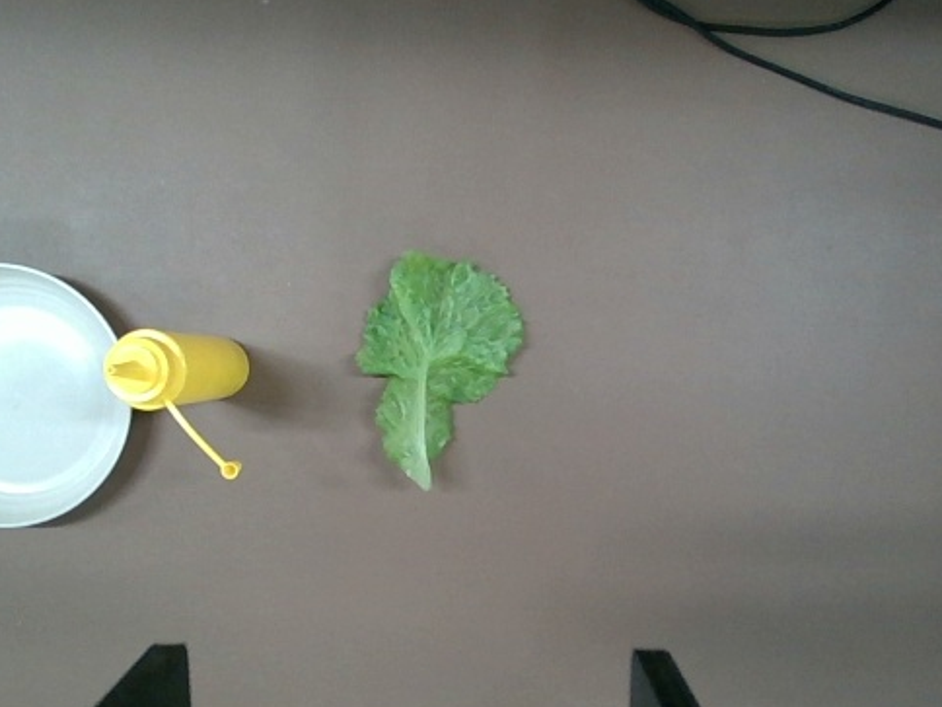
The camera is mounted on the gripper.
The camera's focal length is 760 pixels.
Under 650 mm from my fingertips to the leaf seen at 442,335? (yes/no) yes
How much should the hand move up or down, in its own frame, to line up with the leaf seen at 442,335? up by 55 mm
